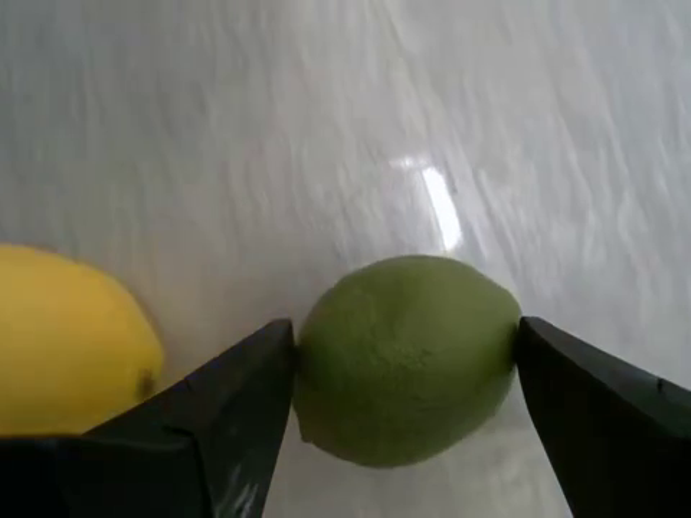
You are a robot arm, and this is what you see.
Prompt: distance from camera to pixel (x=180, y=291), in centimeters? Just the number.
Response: 14

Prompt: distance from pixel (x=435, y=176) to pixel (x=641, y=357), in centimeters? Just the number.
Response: 8

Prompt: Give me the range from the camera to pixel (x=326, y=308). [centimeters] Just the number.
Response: 11

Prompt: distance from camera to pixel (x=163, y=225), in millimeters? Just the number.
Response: 145

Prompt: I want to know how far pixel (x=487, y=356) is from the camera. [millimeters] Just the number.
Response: 101

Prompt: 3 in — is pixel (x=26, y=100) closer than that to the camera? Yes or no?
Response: no

